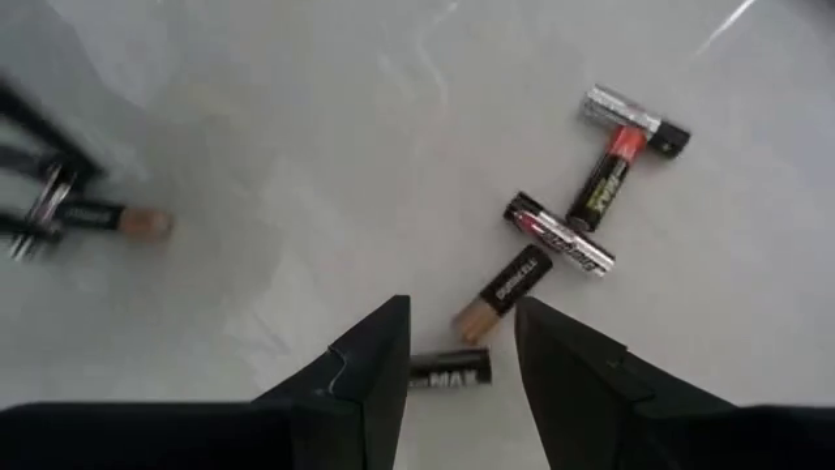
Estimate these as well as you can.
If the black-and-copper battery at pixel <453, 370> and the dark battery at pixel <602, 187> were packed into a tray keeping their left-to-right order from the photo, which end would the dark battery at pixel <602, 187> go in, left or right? right
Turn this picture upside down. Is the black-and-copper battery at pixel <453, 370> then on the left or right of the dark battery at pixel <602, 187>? right
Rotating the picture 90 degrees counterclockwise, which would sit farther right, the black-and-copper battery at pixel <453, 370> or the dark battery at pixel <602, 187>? the black-and-copper battery
